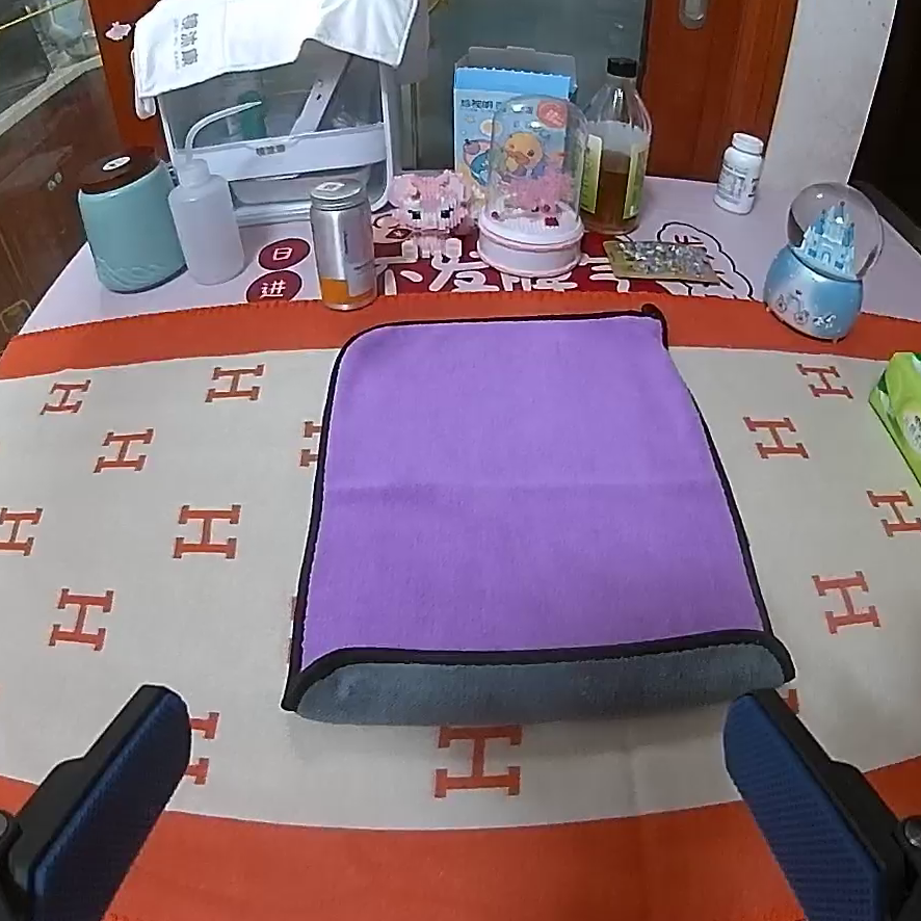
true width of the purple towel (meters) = 0.291
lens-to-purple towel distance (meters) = 0.419
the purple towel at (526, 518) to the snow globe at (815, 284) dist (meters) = 0.371
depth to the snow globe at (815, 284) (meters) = 0.501
